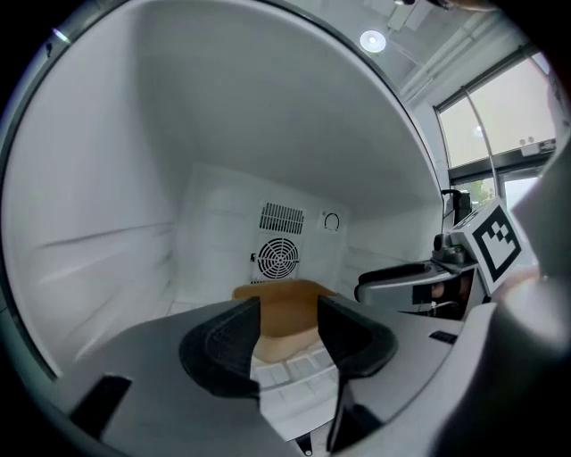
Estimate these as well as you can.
So how far away from us is the spot at pixel 310,294 in this picture? Give it in millimeters. Reply in plain English. Answer: That's 177 mm.
Say the depth of the round fan grille near 278,260. Give it in millimeters. Reply in plain English. Answer: 241 mm or so.
Find the depth of the spot at pixel 233,135. Give it in millimeters. Reply in plain English. Answer: I'd say 107 mm.
